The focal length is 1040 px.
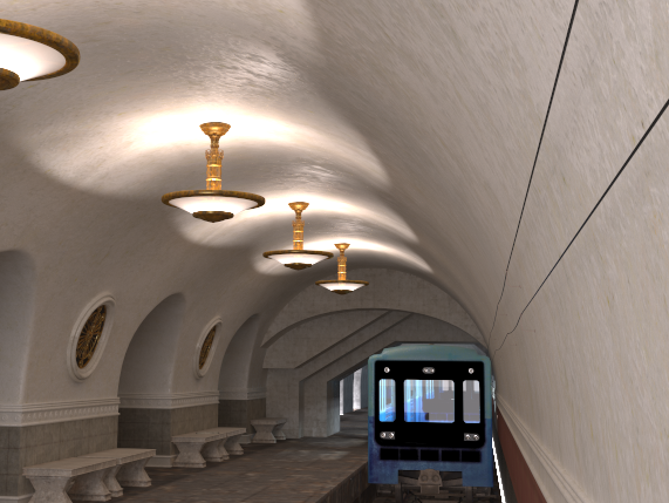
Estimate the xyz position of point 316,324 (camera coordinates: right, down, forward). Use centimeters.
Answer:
(-43, 175, 2517)

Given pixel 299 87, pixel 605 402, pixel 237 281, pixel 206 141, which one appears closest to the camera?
pixel 605 402

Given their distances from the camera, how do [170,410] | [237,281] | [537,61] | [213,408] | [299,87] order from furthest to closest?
[213,408], [237,281], [170,410], [299,87], [537,61]

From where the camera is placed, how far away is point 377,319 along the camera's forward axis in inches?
1003

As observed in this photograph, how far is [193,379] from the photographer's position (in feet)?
63.1

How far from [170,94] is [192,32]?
6.08ft

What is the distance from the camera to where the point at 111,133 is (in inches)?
382

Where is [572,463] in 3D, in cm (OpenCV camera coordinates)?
(93, 83, 419)

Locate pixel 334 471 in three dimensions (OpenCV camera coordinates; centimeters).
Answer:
(-1, 363, 1734)

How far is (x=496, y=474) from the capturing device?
2818 cm

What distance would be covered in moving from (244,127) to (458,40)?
23.2 ft

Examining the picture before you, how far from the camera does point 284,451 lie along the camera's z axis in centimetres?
2139

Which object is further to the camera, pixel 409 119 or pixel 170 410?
pixel 170 410

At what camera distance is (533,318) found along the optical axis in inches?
202

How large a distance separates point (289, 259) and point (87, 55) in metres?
7.10

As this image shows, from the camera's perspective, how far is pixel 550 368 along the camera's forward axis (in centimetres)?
474

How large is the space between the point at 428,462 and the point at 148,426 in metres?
4.89

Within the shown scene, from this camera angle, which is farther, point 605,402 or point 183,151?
point 183,151

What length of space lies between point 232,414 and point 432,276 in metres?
6.02

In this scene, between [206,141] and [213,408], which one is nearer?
[206,141]

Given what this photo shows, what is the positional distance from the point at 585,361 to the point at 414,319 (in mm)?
23373

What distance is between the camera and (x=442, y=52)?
365 cm

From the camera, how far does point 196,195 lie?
9.53 metres
